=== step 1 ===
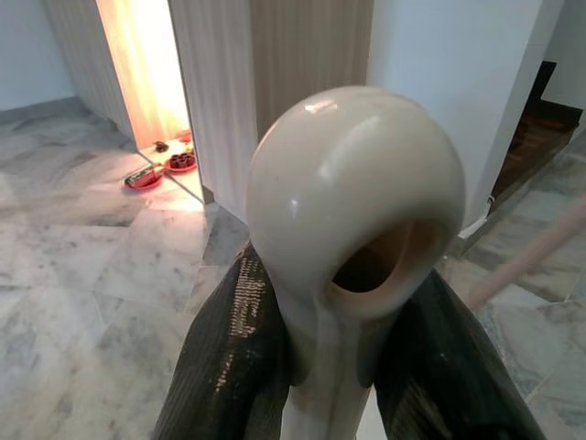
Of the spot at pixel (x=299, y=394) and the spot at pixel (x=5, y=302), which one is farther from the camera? The spot at pixel (x=5, y=302).
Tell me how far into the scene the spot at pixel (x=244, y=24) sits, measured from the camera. 35.0 inches.
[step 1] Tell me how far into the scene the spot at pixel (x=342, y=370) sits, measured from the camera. 2.7 inches.
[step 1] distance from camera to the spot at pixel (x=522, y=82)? 38.6 inches.
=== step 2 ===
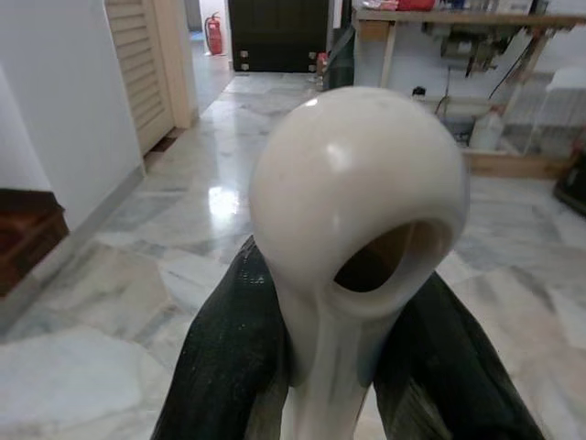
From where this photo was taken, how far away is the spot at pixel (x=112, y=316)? 42.1 inches.
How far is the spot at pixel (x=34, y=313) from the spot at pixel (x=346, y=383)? 50.6 inches.
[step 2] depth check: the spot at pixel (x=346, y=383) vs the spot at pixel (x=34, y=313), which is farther The spot at pixel (x=34, y=313).
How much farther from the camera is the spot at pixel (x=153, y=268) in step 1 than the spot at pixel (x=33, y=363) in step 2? 10.7 inches.
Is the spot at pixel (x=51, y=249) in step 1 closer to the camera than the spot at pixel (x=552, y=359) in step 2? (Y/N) N.
